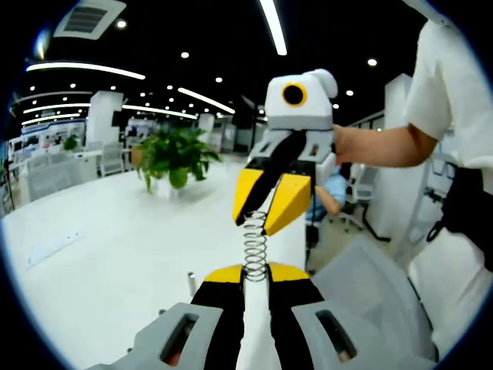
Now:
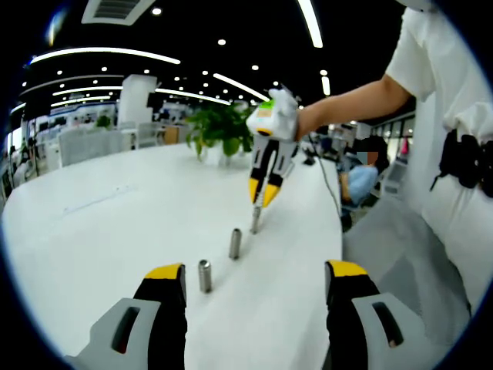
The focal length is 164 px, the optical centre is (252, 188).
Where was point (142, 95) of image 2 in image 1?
[108, 113]
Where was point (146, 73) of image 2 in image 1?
[113, 89]
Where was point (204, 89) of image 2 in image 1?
[170, 103]
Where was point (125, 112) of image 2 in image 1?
[92, 131]
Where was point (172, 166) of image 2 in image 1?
[122, 204]
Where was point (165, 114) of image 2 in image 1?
[133, 131]
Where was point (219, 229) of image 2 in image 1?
[159, 292]
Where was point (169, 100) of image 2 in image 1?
[136, 116]
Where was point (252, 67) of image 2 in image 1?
[216, 79]
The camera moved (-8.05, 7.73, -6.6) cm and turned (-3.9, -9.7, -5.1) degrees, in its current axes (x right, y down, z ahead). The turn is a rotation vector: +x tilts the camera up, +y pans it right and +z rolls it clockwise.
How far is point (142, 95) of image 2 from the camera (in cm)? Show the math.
Match in image 1: (108, 113)
Lens distortion: too large to triangulate
Estimated depth: about 371.5 cm
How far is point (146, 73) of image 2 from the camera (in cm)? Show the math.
Match in image 1: (113, 89)
Lens distortion: too large to triangulate
Estimated depth: about 356.9 cm
